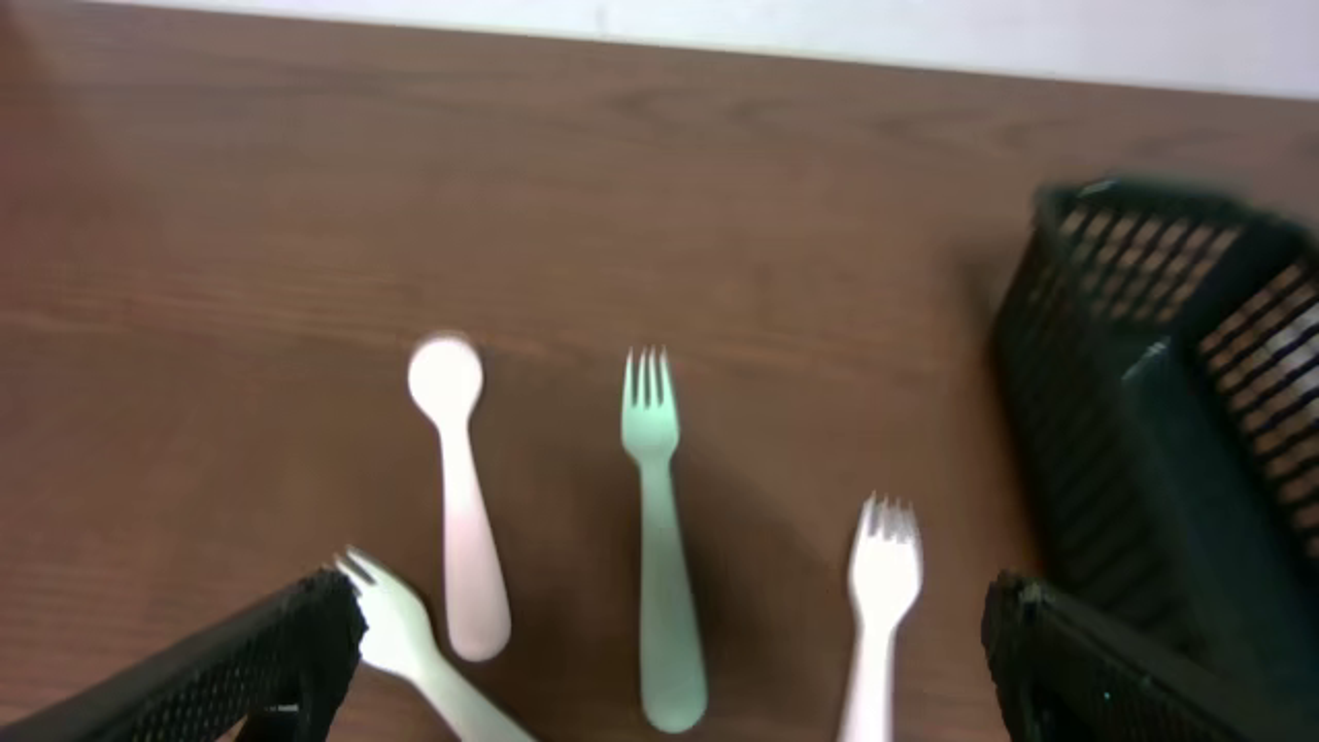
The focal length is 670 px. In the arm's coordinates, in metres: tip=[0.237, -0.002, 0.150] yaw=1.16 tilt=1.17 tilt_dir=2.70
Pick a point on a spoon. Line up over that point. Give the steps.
Spoon: pixel (458, 514)
Where the gripper would land: below the picture
Error right in the picture ≈ -0.072 m
Error up in the picture ≈ 0.097 m
Picture right, in the arm's axes = (cos(yaw), sin(yaw)) = (cos(1.16), sin(1.16)) = (0.399, 0.917)
Picture up, in the arm's axes = (-sin(yaw), cos(yaw)) = (-0.917, 0.399)
Move = error right × picture right + error up × picture up = -0.072 × (0.399, 0.917) + 0.097 × (-0.917, 0.399) = (-0.118, -0.027) m
New position = tip + move = (0.237, -0.002) + (-0.118, -0.027) = (0.119, -0.029) m
Length of the move = √((-0.118)² + (-0.027)²) = 0.121 m
Already lined up (within 0.02 m)? 0.121 ≥ 0.02, so no
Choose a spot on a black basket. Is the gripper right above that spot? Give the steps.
Black basket: pixel (1175, 413)
Where the gripper would land: below the picture
Error right in the picture ≈ 0.270 m
Error up in the picture ≈ 0.166 m
Picture right, in the arm's axes = (cos(yaw), sin(yaw)) = (cos(1.16), sin(1.16)) = (0.399, 0.917)
Picture up, in the arm's axes = (-sin(yaw), cos(yaw)) = (-0.917, 0.399)
Move = error right × picture right + error up × picture up = 0.270 × (0.399, 0.917) + 0.166 × (-0.917, 0.399) = (-0.044, 0.314) m
New position = tip + move = (0.237, -0.002) + (-0.044, 0.314) = (0.193, 0.312) m
Length of the move = √((-0.044)² + 0.314²) = 0.317 m
Lined up (within 0.02 m)? 0.317 ≥ 0.02, so no
